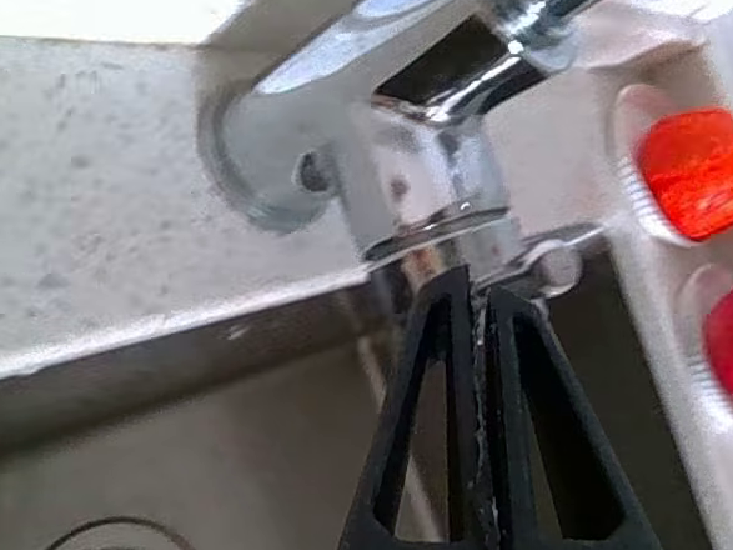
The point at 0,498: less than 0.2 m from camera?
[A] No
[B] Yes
A
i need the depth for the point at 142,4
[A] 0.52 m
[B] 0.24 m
B
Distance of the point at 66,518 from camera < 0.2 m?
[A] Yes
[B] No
B
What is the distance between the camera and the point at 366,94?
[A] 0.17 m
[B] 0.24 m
B
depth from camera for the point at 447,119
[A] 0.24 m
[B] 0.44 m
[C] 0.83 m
A
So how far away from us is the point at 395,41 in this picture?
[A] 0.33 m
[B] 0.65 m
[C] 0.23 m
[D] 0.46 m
C
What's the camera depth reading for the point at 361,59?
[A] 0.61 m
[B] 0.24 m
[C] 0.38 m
B
